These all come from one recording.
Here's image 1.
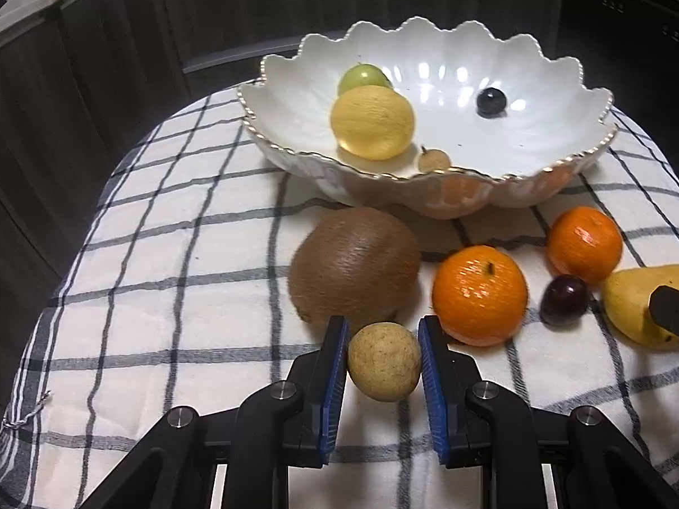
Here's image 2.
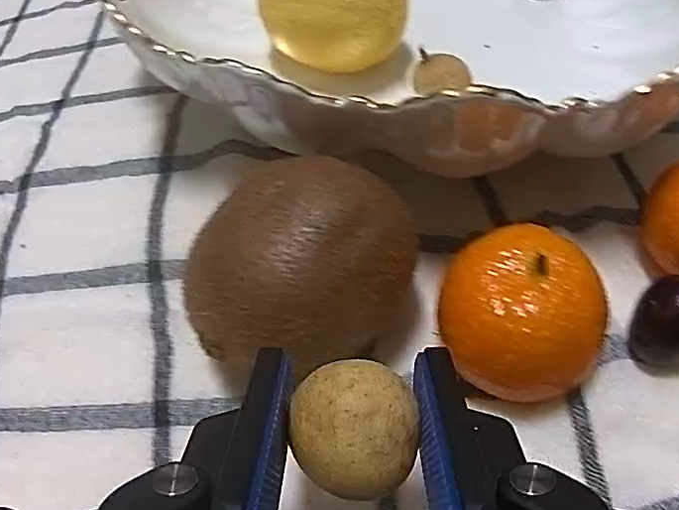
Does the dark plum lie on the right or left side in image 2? right
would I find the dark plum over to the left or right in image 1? right
